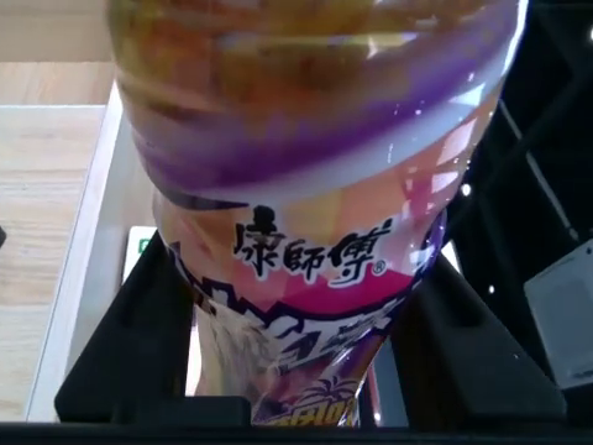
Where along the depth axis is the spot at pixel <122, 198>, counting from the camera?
0.372 m
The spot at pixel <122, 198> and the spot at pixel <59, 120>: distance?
0.095 m
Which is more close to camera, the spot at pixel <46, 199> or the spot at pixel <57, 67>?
the spot at pixel <46, 199>
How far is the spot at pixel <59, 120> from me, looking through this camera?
0.364 m
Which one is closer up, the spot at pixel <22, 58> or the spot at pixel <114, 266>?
the spot at pixel <114, 266>
